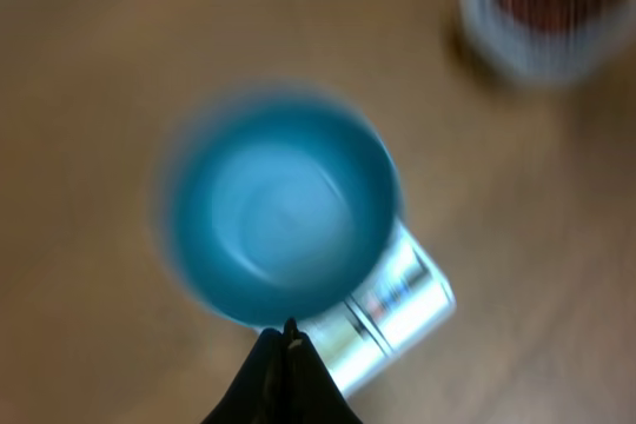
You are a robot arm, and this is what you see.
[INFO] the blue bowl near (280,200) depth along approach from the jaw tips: 24.0 cm
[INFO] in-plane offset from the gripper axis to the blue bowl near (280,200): left 0.7 cm, then down 6.8 cm
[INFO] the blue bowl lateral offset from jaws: left 0.7 cm
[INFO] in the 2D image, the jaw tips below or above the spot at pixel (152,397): above
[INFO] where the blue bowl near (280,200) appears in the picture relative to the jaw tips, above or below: above
